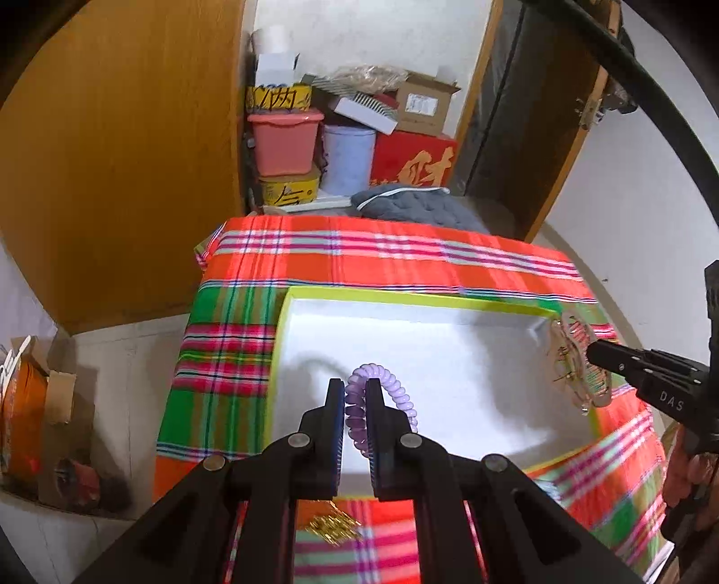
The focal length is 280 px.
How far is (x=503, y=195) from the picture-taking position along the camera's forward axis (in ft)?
5.766

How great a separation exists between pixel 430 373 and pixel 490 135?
1.830 meters

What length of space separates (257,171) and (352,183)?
340 millimetres

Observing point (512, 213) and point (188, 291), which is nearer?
point (188, 291)

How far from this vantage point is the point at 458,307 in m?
0.240

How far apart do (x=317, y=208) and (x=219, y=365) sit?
784mm

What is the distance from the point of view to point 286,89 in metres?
0.563

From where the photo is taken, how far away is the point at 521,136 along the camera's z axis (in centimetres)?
136.4

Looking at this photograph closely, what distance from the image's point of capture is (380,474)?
6.6 centimetres

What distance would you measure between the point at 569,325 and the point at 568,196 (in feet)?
6.283

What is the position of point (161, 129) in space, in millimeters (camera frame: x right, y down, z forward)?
(-376, -356, 343)

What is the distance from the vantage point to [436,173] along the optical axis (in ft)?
3.483

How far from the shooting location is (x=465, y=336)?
0.812 feet

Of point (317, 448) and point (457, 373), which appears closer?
point (317, 448)

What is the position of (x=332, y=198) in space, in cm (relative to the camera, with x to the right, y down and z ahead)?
(-8.4, -39.7, 89.8)

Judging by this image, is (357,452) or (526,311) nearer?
(357,452)

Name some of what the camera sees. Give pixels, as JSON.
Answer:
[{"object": "wooden cabinet", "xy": [117, 148]}, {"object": "purple spiral hair tie", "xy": [396, 386]}]

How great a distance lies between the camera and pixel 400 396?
0.147 metres
